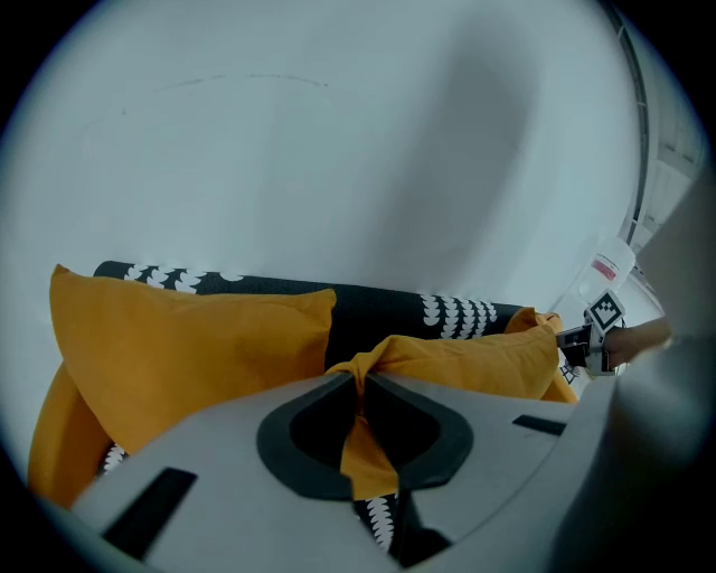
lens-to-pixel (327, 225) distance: 243 mm
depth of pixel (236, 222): 209 mm
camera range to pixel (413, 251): 299 mm
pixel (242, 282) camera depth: 244 mm
